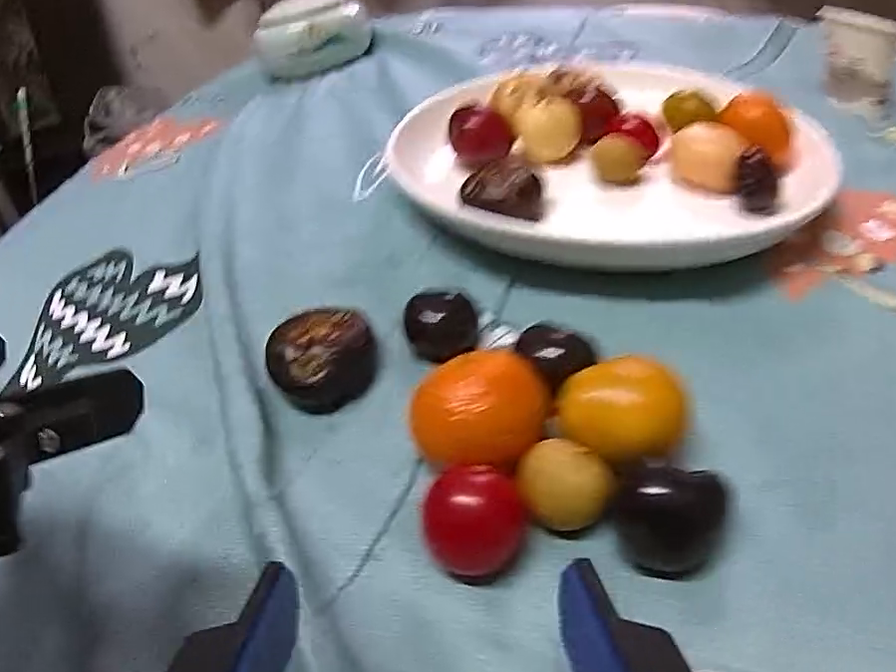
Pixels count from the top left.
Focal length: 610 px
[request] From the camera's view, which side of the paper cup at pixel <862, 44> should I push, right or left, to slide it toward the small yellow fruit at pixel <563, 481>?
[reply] right
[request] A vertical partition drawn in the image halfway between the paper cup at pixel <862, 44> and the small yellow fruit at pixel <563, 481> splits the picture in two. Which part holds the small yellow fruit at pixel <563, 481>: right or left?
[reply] left
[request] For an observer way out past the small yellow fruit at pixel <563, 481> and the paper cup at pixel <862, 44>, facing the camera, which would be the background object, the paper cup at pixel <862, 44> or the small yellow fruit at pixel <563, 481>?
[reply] the small yellow fruit
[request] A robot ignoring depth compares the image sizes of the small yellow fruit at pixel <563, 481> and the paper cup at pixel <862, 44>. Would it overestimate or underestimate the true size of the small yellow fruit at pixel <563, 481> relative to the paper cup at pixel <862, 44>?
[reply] overestimate
